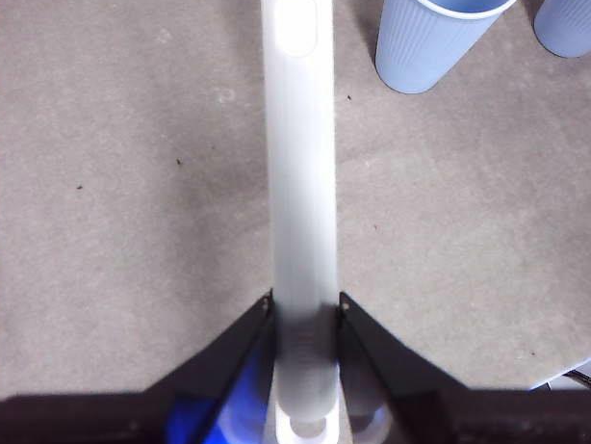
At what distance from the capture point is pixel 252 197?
1.086ft

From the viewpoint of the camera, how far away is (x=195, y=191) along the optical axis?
13.00 inches

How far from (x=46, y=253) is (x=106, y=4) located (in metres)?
0.211

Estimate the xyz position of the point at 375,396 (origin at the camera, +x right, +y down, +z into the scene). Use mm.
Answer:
(16, 35, 87)

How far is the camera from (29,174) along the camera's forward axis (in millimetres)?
327

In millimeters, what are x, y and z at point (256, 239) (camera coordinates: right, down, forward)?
(-29, 13, 323)

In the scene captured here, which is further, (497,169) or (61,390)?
(497,169)

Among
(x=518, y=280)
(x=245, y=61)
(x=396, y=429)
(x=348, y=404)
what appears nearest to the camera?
(x=396, y=429)

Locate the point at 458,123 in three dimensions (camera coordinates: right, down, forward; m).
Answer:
(0.134, -0.080, 0.355)

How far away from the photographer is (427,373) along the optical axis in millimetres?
85

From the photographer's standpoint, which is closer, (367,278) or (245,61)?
(367,278)

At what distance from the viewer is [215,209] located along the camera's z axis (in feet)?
1.074

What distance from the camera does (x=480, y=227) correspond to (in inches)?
13.17

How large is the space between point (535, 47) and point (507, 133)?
0.090m

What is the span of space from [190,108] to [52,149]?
10.6 cm

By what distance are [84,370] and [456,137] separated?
1.062ft

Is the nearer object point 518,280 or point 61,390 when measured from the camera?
point 61,390

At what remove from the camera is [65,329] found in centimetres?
30.2

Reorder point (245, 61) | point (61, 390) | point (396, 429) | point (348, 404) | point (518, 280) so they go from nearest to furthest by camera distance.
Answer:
1. point (396, 429)
2. point (348, 404)
3. point (61, 390)
4. point (518, 280)
5. point (245, 61)

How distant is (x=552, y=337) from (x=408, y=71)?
0.730 feet

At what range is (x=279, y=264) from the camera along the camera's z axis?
0.116m

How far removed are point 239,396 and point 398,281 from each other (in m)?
0.248

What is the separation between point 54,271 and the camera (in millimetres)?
311
